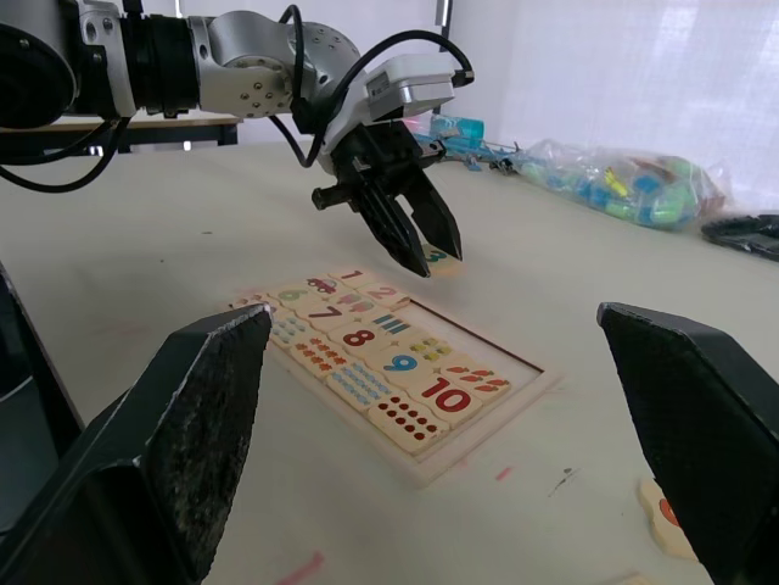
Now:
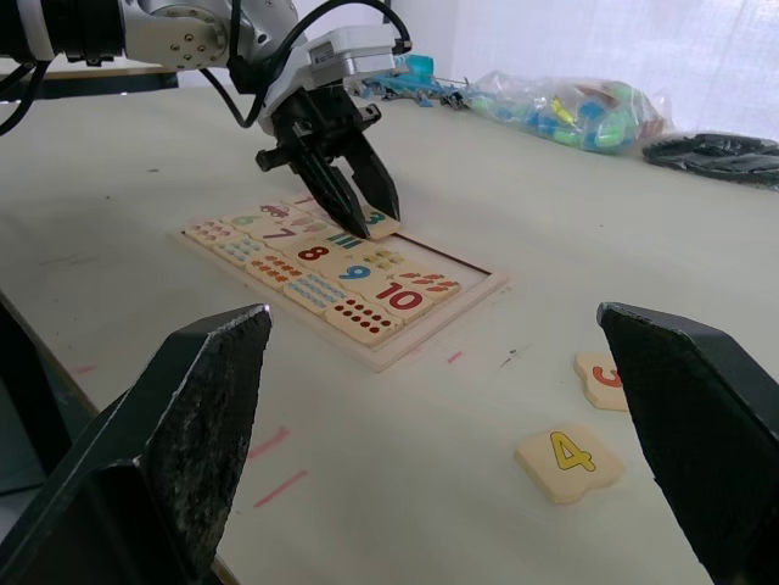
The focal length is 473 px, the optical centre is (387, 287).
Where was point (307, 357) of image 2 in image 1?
[347, 464]
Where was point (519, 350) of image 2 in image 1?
[574, 469]
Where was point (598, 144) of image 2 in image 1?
[653, 219]
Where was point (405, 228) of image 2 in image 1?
[455, 311]
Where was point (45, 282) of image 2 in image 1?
[94, 355]
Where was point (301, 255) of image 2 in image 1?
[346, 339]
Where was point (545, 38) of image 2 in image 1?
[598, 106]
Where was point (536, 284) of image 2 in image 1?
[591, 386]
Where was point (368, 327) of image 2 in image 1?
[412, 432]
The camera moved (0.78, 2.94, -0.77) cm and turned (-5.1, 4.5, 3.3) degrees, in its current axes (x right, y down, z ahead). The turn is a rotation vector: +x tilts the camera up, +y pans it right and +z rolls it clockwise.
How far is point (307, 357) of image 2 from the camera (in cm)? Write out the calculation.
Same point in image 1: (347, 464)
Lens distortion: small
Corrected for the turn = (347, 464) rotated by (5.1, -4.5, -3.3) degrees = (320, 422)
Disparity in y = 422 − 357 = 65 px
Pixels from centre = 422 − 287 = 135 px
Depth = (focal length × move down − pixels from centre × move ahead) ÷ disparity = (473 × 2.94 − 135 × (-0.77)) ÷ 65 = (1390.62 − (-103.95)) ÷ 65 = 1494.57 ÷ 65 = 23.0 cm
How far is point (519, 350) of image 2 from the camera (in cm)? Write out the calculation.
Same point in image 1: (574, 469)
Lens distortion: small
Corrected for the turn = (574, 469) rotated by (5.1, -4.5, -3.3) degrees = (536, 409)
Disparity in y = 409 − 350 = 59 px
Pixels from centre = 409 − 287 = 122 px
Depth = (focal length × move down − pixels from centre × move ahead) ÷ disparity = (473 × 2.94 − 122 × (-0.77)) ÷ 59 = (1390.62 − (-93.94)) ÷ 59 = 1484.56 ÷ 59 = 25.2 cm
